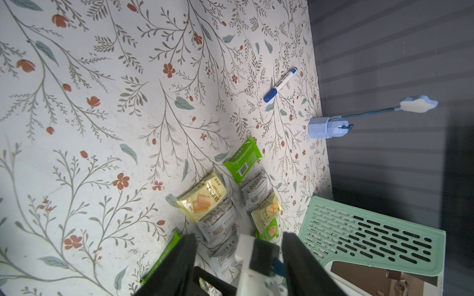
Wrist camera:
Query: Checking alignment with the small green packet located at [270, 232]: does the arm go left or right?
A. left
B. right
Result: B. right
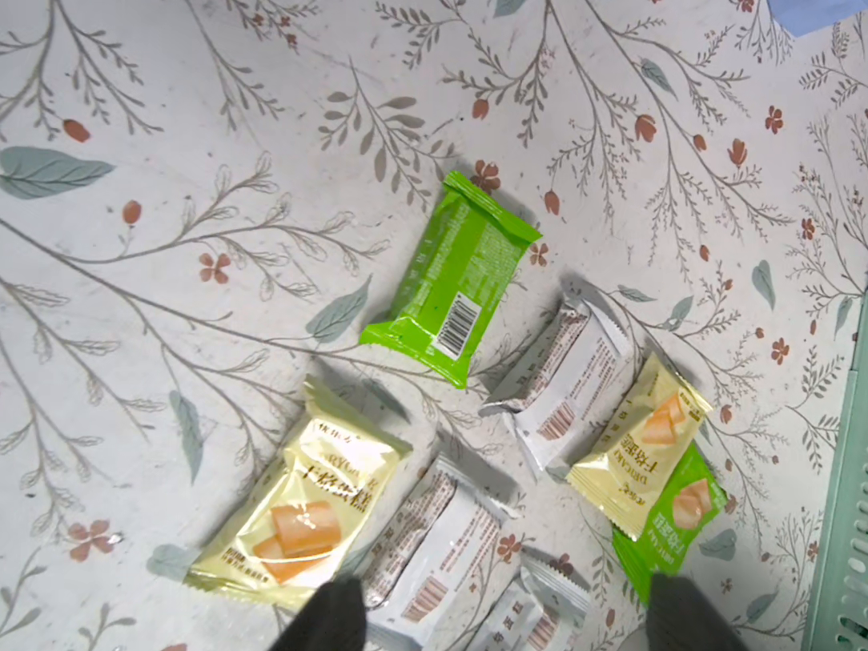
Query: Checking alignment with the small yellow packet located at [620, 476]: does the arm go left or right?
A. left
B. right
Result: B. right
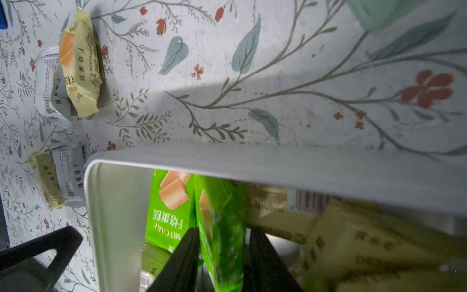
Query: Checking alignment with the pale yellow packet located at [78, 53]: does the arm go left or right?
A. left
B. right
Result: A. left
